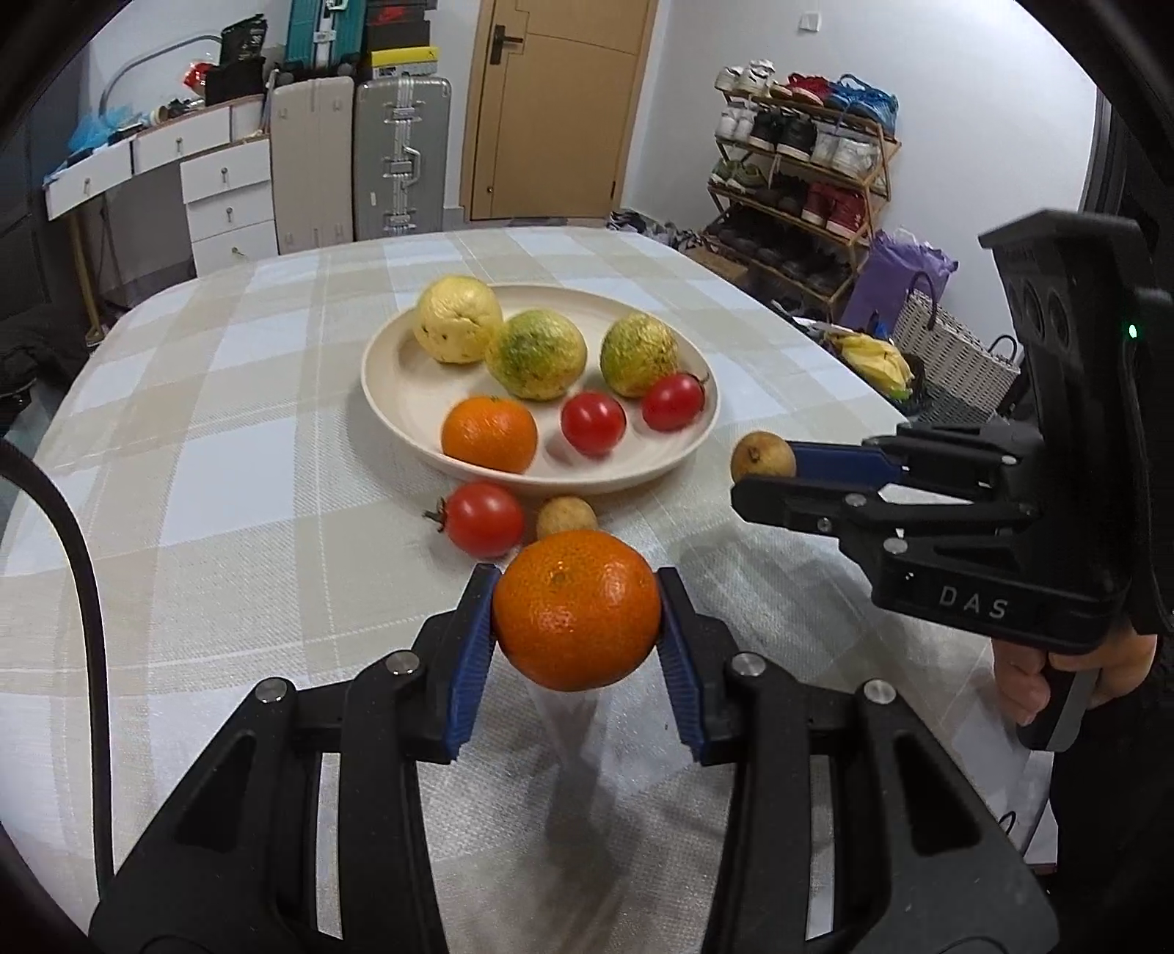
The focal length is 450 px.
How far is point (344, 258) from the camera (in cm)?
39.3
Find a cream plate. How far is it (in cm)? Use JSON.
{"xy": [409, 389], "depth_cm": 23.9}
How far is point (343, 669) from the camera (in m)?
0.129
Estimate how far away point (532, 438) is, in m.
0.186
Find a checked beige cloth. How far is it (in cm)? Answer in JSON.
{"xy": [246, 505], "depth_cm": 16.8}
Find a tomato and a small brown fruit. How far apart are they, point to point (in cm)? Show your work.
Tomato: at (593, 419), depth ≈ 20.5 cm
Small brown fruit: at (760, 452), depth ≈ 16.1 cm
Gap across the image ≈ 6.4 cm
Depth gap = 20.5 - 16.1 = 4.4 cm
Straight-line distance = sqrt(gap across the image^2 + depth gap^2) = sqrt(6.4^2 + 4.4^2) = 7.8 cm
